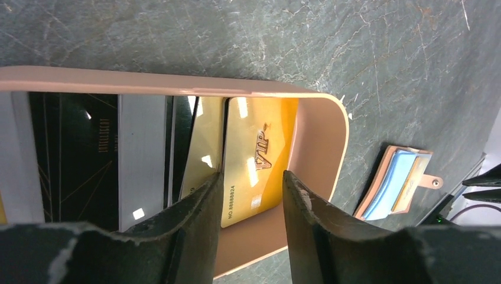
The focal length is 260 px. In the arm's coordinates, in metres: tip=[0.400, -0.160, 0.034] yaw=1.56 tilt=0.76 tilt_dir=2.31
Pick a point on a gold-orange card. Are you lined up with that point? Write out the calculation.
Gold-orange card: pixel (262, 116)
Where the gripper would land, going straight down: (237, 164)
Error right in the picture ≈ 0.019 m
Error up in the picture ≈ 0.028 m
Picture right, in the arm's axes = (cos(yaw), sin(yaw)) = (cos(1.56), sin(1.56)) = (0.011, 1.000)
Picture up, in the arm's axes = (-sin(yaw), cos(yaw)) = (-1.000, 0.011)
Move = error right * picture right + error up * picture up = 0.019 * (0.011, 1.000) + 0.028 * (-1.000, 0.011) = (-0.028, 0.019) m
Goal = tip + move = (0.400, -0.160) + (-0.028, 0.019) = (0.372, -0.141) m
Distance to move = sqrt((-0.028)^2 + 0.019^2) = 0.034 m
Lined up (within 0.02 m)? 0.034 >= 0.02, so no
